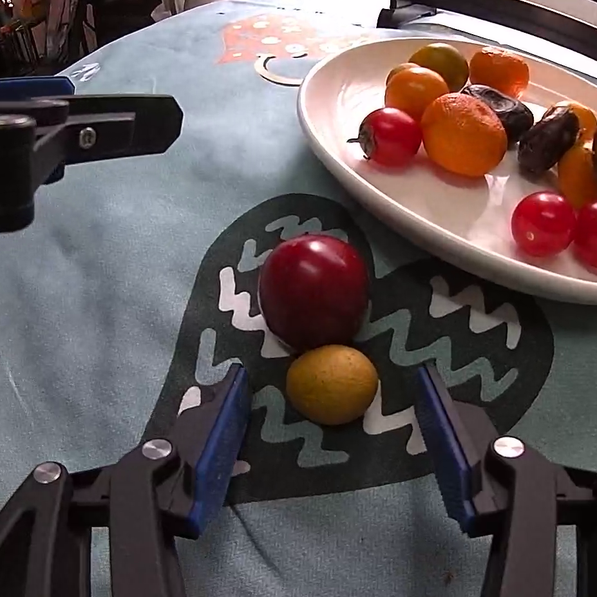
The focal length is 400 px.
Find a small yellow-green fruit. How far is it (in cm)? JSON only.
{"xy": [331, 385], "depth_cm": 11.1}
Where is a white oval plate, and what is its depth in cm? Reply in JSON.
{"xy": [453, 216], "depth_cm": 17.4}
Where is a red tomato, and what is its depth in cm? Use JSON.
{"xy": [541, 219], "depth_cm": 14.2}
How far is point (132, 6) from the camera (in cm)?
117.2
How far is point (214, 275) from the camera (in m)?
0.16
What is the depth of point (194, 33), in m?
0.34
